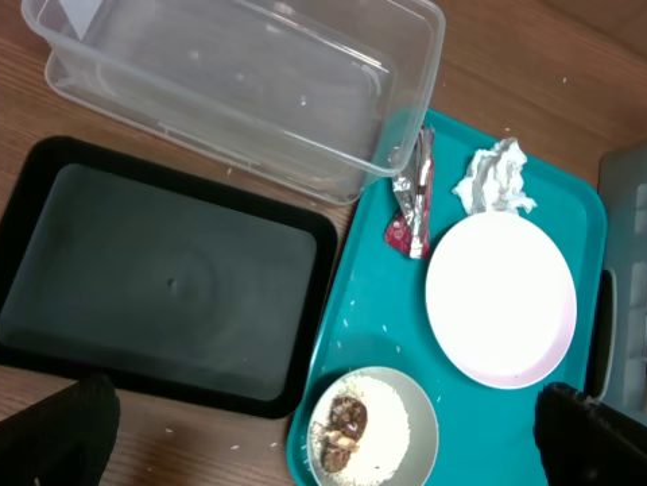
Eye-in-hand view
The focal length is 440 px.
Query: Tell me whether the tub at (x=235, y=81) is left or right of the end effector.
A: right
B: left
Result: B: left
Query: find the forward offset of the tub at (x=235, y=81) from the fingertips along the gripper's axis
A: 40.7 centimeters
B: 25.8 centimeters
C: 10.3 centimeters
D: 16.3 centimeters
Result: A: 40.7 centimeters
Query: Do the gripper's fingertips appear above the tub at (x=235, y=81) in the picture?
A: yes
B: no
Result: B: no
